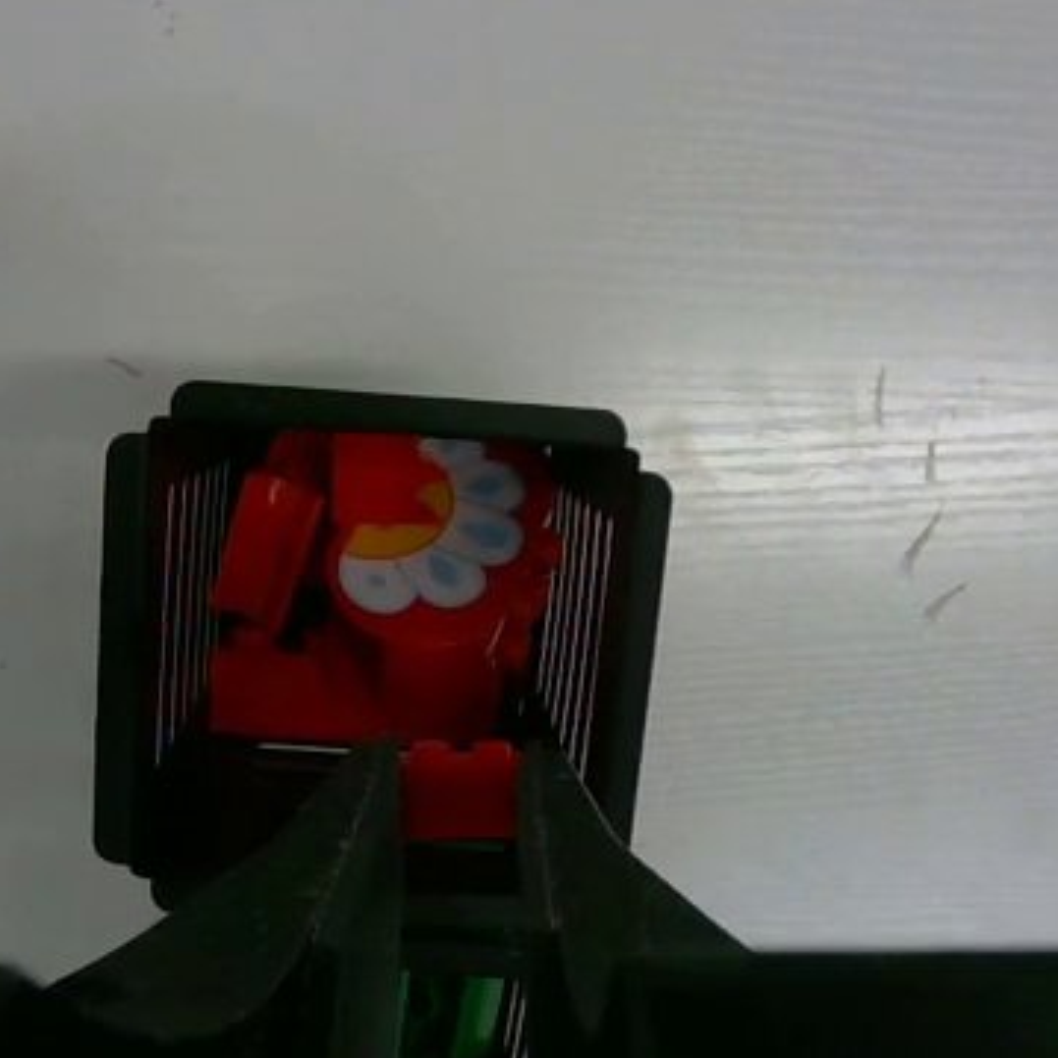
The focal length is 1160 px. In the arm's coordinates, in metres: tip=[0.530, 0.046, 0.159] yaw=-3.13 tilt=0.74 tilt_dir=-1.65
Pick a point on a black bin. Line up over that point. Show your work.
Black bin: at (629, 623)
Where the gripper would land: (462, 767)
Offset right in the picture ≈ 0.028 m
Offset up in the picture ≈ 0.014 m
Picture right, in the arm's axes = (cos(yaw), sin(yaw)) = (cos(-3.13), sin(-3.13)) = (-1.000, -0.012)
Picture up, in the arm's axes = (-sin(yaw), cos(yaw)) = (0.012, -1.000)
Move = offset right * picture right + offset up * picture up = 0.028 * (-1.000, -0.012) + 0.014 * (0.012, -1.000) = (-0.028, -0.014) m
New position = tip + move = (0.530, 0.046) + (-0.028, -0.014) = (0.502, 0.032) m
Distance to move = sqrt((-0.028)^2 + (-0.014)^2) = 0.031 m
Lined up before the move (within 0.02 m)? 0.031 >= 0.02, so no
